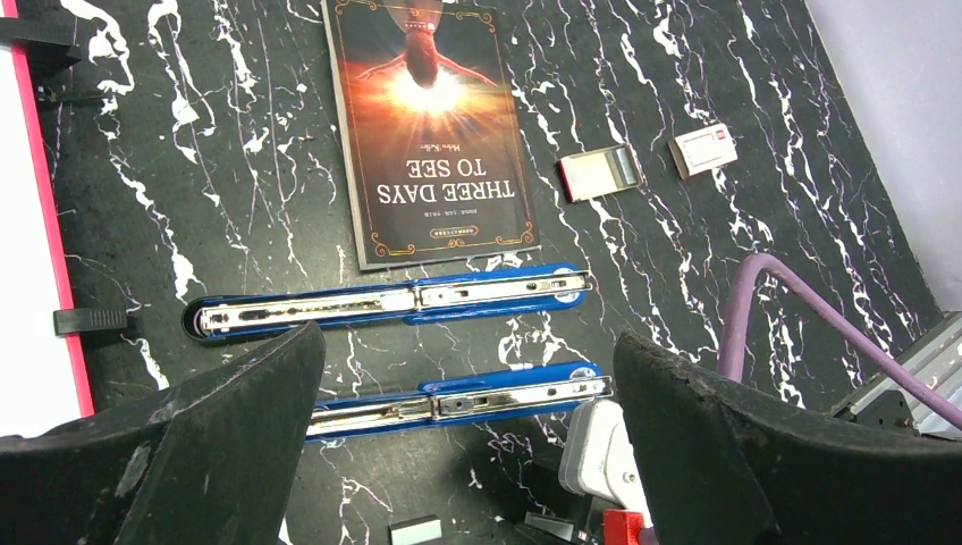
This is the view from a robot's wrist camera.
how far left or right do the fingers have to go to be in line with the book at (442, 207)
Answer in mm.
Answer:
Roughly 20 mm left for the book at (442, 207).
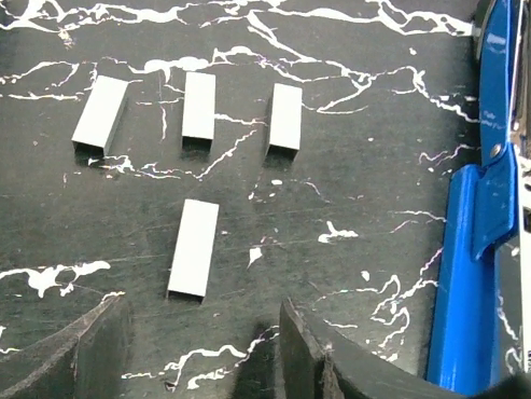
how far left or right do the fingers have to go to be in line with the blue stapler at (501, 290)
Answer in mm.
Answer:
Roughly 102 mm right for the blue stapler at (501, 290).
